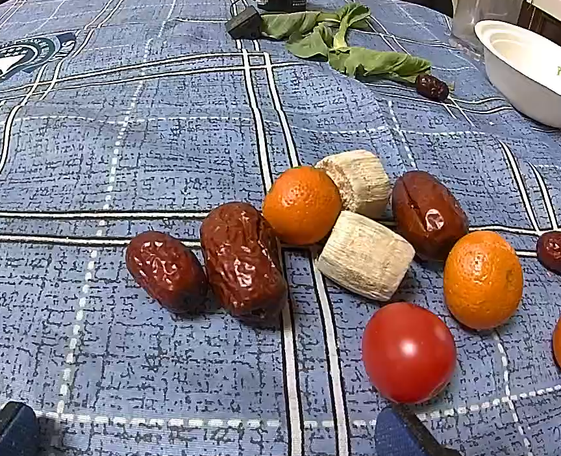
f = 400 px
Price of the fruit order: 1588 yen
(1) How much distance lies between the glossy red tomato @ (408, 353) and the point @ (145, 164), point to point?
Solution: 13.9 cm
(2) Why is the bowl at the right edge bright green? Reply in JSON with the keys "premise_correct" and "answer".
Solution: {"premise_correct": false, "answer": "The bowl at the right edge is white, not bright green."}
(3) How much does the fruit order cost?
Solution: The fruit order costs 1588 yen.
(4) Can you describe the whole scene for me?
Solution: Several pieces of produce are grouped on a blue cloth with white lines, including wrinkled reddish-brown dates, orange citrus fruits, a shiny red tomato and two pale cylindrical pieces. Farther back are some leafy greens, a small dark block and a white bowl. Dark tips, probably parts of the gripper, poke in at the bottom edge.
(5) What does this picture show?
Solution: It shows an assortment of dried dates, small orange citrus fruits, a tomato and pale cylindrical chunks laid out on a blue patterned cloth.
